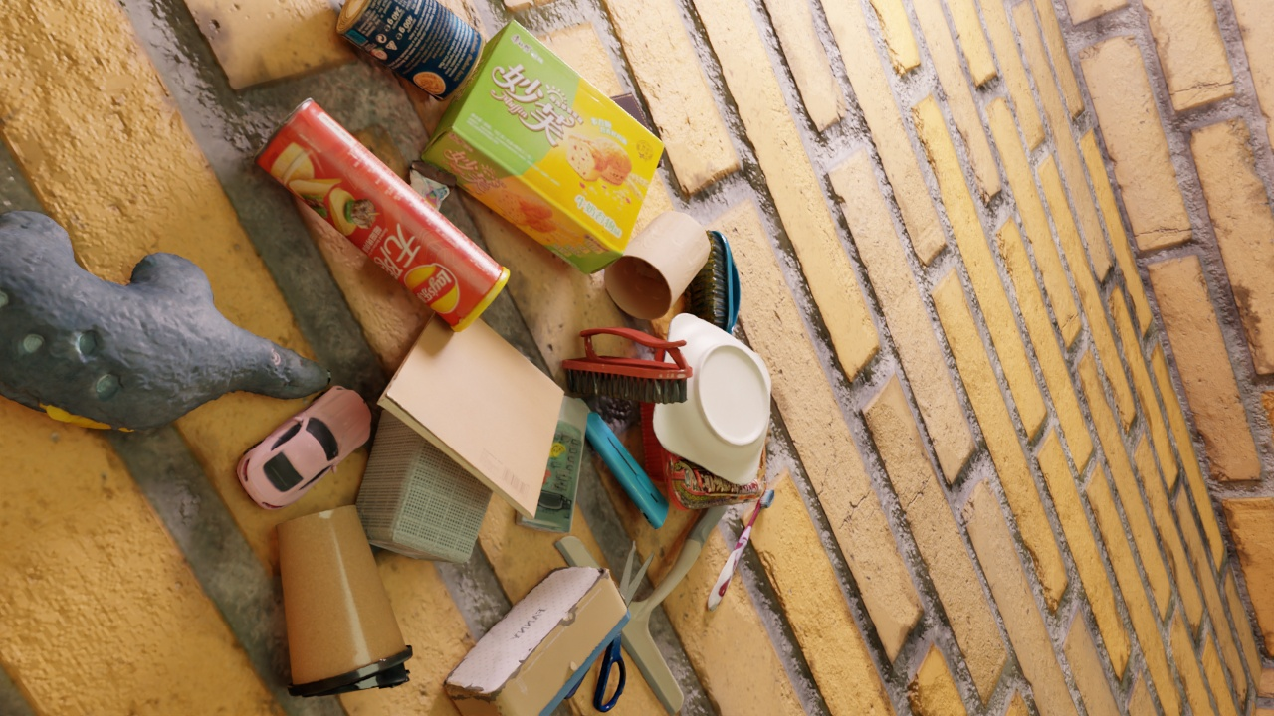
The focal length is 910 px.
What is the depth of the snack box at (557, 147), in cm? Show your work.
Edges: (456, 94), (636, 223)
Actual size across the view ≈ 22.1 cm
Size in pixels = √((636 - 456)² + (223 - 94)²) = 221 px
Distance from the camera = focal length × actual size / size in pixels = 910 × 22.1 / 221 = 91.0 cm
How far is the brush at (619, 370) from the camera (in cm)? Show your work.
Edges: (563, 360), (691, 376)
Actual size across the view ≈ 12.9 cm
Size in pixels = √((691 - 563)² + (376 - 360)²) = 129 px
Distance from the camera = focal length × actual size / size in pixels = 910 × 12.9 / 129 = 91.0 cm
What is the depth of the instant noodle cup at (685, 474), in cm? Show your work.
Edges: (642, 443), (765, 491)
Actual size across the view ≈ 14.8 cm
Size in pixels = √((765 - 642)² + (491 - 443)²) = 132 px
Distance from the camera = focal length × actual size / size in pixels = 910 × 14.8 / 132 = 102.0 cm
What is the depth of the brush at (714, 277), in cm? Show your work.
Edges: (721, 232), (691, 314)
Actual size across the view ≈ 10.5 cm
Size in pixels = √((721 - 691)² + (314 - 232)²) = 87 px
Distance from the camera = focal length × actual size / size in pixels = 910 × 10.5 / 87 = 109.8 cm
